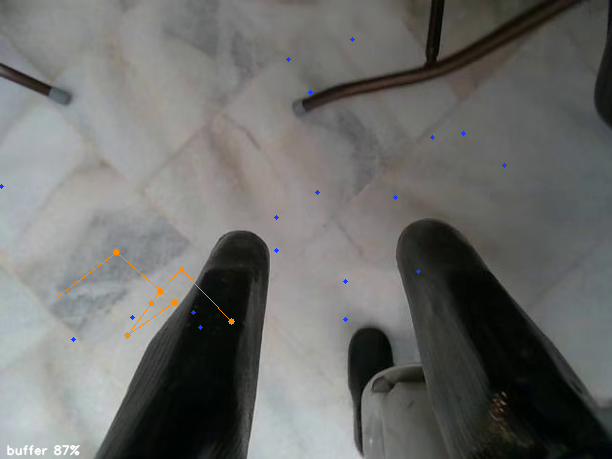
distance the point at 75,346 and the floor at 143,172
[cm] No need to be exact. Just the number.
31
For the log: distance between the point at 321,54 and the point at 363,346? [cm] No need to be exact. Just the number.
50
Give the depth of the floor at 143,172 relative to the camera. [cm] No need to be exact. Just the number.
67
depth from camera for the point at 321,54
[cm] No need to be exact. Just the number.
68
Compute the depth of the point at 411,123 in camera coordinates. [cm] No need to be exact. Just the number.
66
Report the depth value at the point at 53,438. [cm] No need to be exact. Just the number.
63
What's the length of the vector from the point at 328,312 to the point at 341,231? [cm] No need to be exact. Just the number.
13
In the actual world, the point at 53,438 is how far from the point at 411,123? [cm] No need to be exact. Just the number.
78
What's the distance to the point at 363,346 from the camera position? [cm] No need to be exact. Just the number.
60
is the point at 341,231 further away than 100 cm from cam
No
